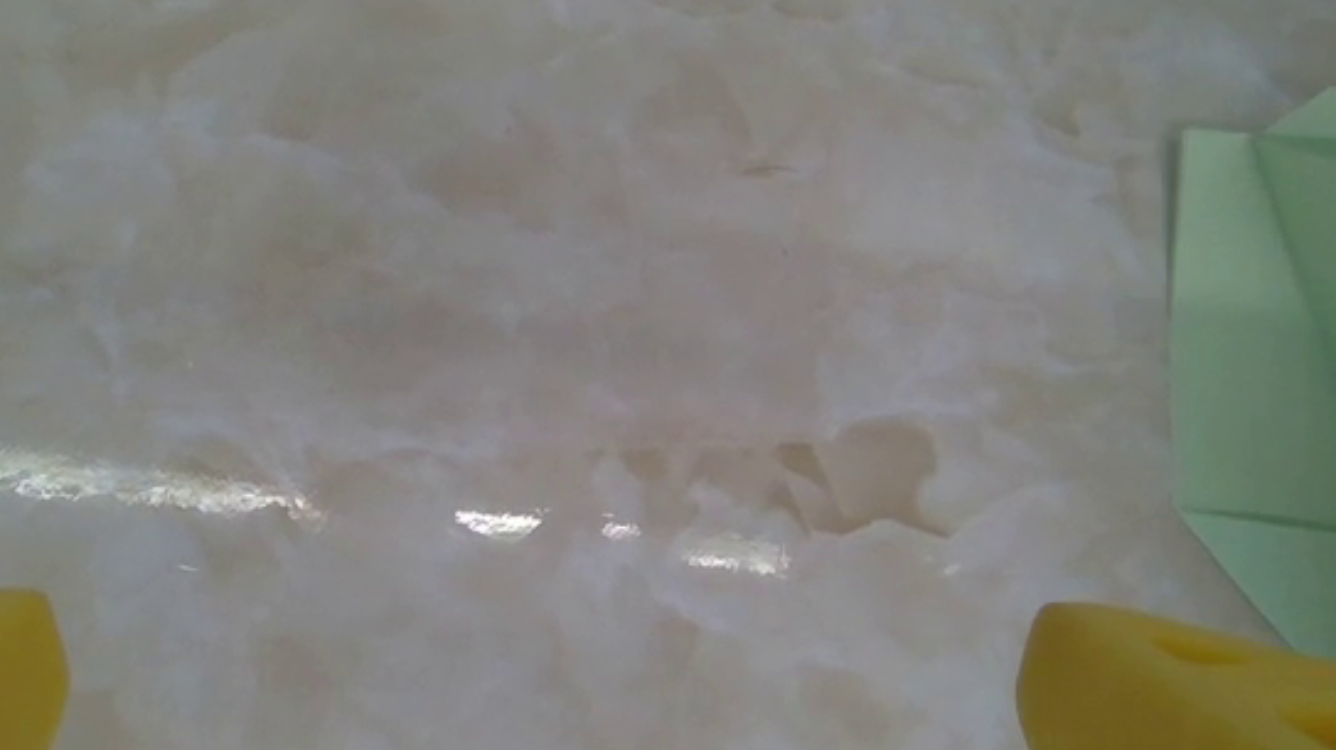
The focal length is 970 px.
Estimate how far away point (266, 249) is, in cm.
21.3
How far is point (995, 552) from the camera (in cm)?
22.6
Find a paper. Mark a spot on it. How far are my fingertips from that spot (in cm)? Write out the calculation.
Where the fingertips would meet: pixel (543, 644), depth ~ 9.4 cm
Paper: pixel (1253, 288), depth ~ 24.9 cm
Forward = object depth - fingertip depth = 24.9 - 9.4 = 15.5 cm
Right of the fingertips ~ 18.6 cm
Down from the fingertips ~ -3.5 cm
Distance = sqrt(forward**2 + right**2 + down**2) = sqrt(15.5**2 + 18.6**2 + (-3.5)**2) = 24.5 cm
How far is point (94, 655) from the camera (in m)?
0.19
